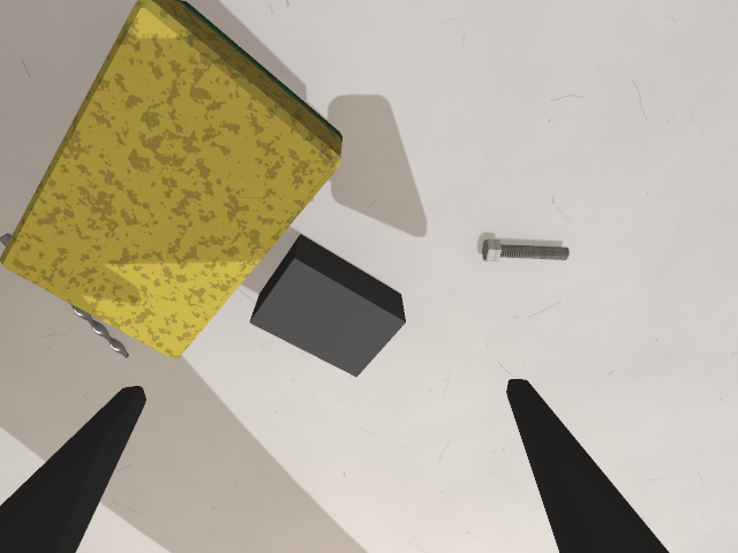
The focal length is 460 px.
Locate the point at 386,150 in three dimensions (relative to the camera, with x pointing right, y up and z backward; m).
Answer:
(0.006, 0.042, -0.152)

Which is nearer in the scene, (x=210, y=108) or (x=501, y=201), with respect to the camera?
(x=210, y=108)

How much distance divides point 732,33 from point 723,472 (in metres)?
0.219

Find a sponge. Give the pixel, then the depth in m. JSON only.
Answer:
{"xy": [171, 180], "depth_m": 0.125}

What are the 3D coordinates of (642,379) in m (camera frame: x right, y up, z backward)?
(0.123, -0.046, -0.206)

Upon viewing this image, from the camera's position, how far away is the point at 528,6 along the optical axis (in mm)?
132

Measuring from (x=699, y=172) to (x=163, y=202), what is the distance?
6.90 inches

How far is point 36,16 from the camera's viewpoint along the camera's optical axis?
130mm

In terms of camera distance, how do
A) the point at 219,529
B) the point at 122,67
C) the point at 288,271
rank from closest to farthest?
the point at 122,67, the point at 288,271, the point at 219,529

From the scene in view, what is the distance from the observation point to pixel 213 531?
0.255 metres

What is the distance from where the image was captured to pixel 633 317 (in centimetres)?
18.9

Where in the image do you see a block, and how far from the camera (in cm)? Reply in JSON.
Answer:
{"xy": [329, 308], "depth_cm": 16.0}

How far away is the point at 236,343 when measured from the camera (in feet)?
0.625

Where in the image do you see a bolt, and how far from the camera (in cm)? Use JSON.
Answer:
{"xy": [521, 251], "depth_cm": 16.6}

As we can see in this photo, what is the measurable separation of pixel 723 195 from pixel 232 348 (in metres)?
0.195

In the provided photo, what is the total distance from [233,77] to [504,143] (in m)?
0.087

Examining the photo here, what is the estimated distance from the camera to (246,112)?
0.117m

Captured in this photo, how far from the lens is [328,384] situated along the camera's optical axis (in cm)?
20.3

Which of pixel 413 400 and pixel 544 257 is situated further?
pixel 413 400

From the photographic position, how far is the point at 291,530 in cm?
25.7
